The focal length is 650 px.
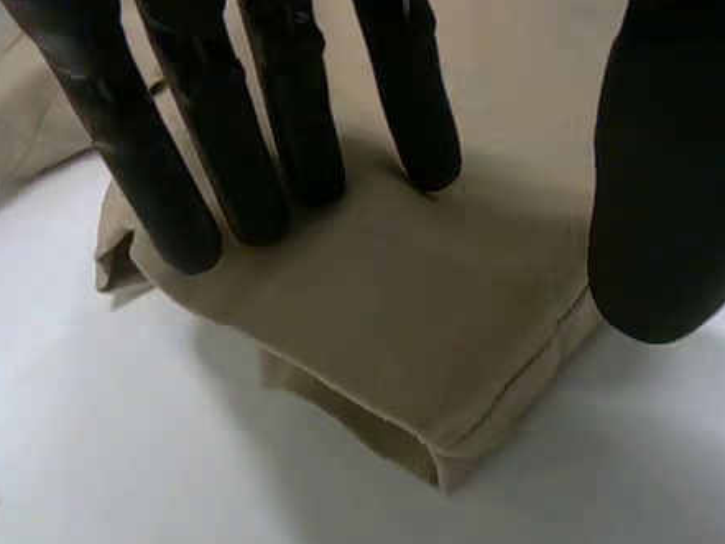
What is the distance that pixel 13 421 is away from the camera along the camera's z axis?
0.21 metres

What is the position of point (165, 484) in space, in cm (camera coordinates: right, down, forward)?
(-5.4, 5.8, 17.5)

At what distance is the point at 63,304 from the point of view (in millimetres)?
246

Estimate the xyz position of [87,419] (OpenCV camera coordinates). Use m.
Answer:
(-0.086, 0.046, 0.202)

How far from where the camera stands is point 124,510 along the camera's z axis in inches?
6.83

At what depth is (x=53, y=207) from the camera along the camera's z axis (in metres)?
0.30

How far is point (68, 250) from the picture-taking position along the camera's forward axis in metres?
0.27

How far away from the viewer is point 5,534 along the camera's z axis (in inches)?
7.06

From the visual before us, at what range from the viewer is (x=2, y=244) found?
0.974ft

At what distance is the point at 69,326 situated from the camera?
0.777 feet

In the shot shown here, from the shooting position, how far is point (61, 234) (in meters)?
0.28
